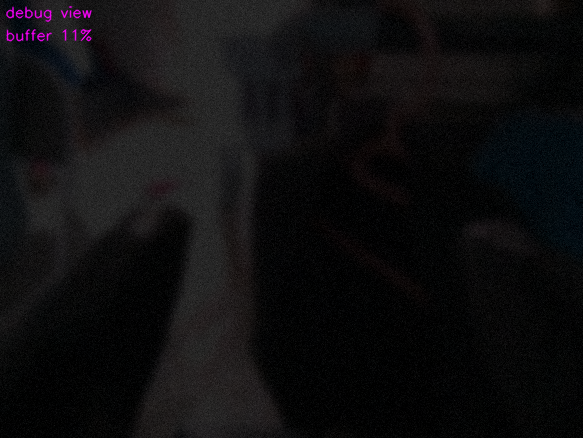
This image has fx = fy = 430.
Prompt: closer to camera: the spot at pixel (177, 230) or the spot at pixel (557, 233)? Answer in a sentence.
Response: Looking at the spot at pixel (177, 230) and the spot at pixel (557, 233), the camera sits closer to the spot at pixel (177, 230).

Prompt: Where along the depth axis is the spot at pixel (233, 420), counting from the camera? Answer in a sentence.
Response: From where the picture was taken, the spot at pixel (233, 420) is about 89.2 cm away.

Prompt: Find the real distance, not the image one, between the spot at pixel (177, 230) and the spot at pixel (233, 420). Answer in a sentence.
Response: distance from the spot at pixel (177, 230) to the spot at pixel (233, 420) is roughly 91.2 cm

